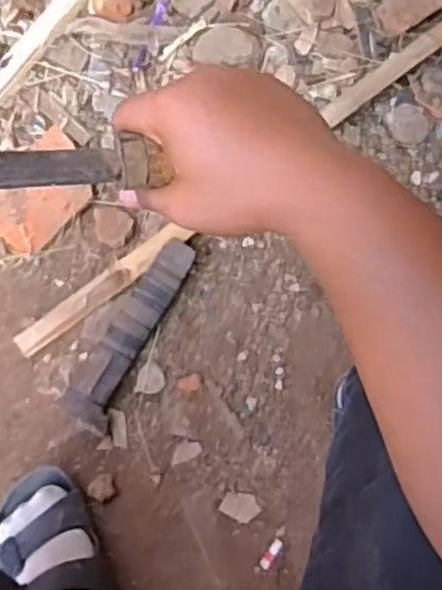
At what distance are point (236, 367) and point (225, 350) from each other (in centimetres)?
2.5

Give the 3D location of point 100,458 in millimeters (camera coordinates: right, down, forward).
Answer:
(-133, 182, 841)

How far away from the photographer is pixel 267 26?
3.142 feet

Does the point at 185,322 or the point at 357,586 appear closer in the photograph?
the point at 357,586

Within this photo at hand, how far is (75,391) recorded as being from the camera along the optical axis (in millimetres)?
839

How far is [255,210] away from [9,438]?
61.3 cm

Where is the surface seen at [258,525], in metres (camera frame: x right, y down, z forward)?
(0.044, 0.249, 0.800)

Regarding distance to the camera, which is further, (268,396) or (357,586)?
(268,396)

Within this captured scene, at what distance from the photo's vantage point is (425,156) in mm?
887

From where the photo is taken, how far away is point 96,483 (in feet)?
2.724

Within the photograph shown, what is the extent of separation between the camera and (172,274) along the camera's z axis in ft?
2.841

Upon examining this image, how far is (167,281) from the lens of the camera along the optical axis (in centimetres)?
86.3

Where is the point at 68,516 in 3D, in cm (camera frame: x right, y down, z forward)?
(-15.7, 23.0, 79.3)

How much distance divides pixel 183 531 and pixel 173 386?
15.8 cm

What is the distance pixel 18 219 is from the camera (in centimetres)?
93.6

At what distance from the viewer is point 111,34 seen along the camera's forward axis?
3.182ft

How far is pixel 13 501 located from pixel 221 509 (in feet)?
0.741

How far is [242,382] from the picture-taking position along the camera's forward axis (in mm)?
848

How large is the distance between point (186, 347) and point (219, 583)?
25.8 centimetres

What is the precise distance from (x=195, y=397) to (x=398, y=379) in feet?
1.794
